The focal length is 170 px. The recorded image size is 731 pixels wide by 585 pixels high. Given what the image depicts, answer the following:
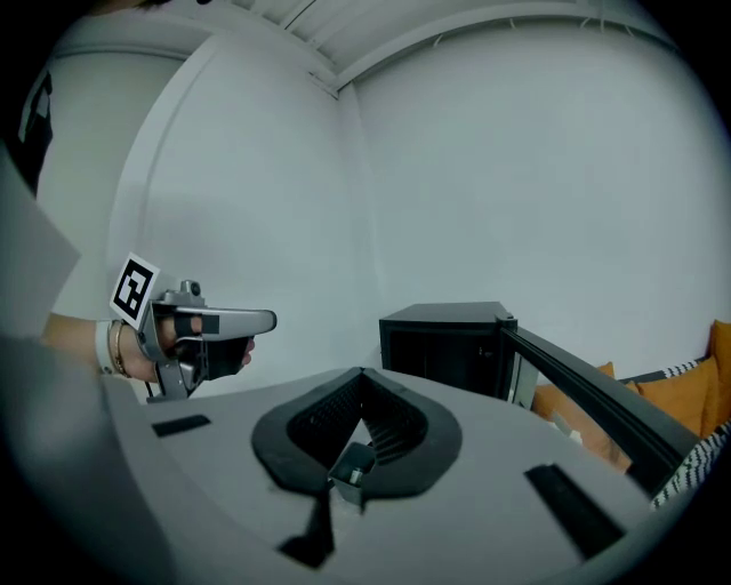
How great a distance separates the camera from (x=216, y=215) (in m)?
0.446

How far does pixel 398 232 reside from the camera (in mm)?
846

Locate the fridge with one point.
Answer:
(449, 339)

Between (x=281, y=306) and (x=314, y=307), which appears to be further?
(x=314, y=307)

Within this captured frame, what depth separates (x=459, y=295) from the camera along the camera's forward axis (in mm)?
708

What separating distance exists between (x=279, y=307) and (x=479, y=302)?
81.9 cm

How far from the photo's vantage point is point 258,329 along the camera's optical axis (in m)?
0.165

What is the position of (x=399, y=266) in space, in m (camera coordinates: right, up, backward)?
(0.172, 0.098, -0.859)

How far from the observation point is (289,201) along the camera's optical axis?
26.76 inches

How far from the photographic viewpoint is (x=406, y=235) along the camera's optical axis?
825 mm

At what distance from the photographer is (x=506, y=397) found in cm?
28.9

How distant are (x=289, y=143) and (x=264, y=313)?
0.924m

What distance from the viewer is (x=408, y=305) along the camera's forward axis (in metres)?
0.853

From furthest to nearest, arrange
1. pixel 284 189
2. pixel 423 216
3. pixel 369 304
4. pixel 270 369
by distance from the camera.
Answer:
pixel 369 304 > pixel 423 216 > pixel 284 189 > pixel 270 369

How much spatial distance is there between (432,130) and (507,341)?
992 millimetres

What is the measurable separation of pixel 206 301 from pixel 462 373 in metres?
0.999

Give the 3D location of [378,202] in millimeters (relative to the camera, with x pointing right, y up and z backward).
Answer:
(74, 459, -893)

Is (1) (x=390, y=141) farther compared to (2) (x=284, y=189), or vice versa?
(1) (x=390, y=141)
